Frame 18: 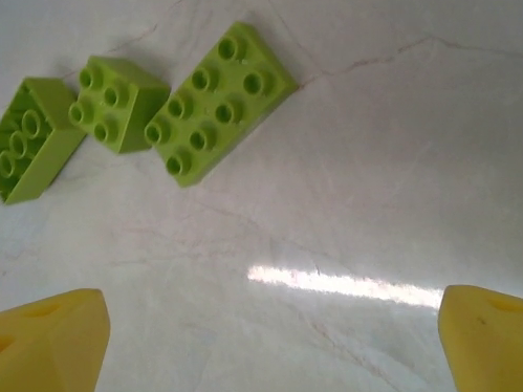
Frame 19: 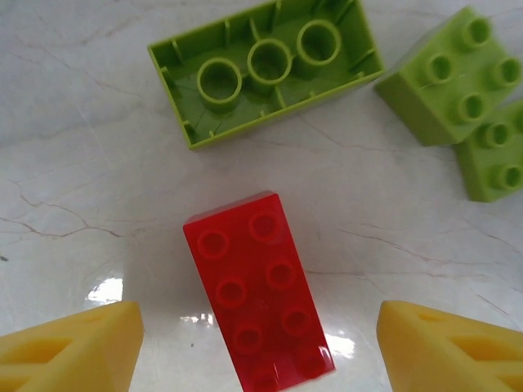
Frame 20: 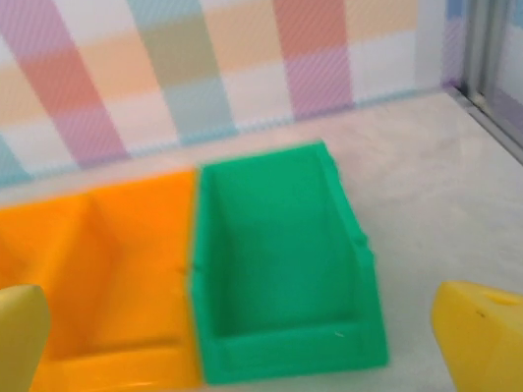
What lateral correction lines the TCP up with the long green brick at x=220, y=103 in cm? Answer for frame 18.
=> 2 centimeters to the left
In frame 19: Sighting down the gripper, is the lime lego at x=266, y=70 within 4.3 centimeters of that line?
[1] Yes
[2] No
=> 2
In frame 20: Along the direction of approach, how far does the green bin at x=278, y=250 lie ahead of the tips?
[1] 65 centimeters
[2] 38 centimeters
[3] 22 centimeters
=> 3
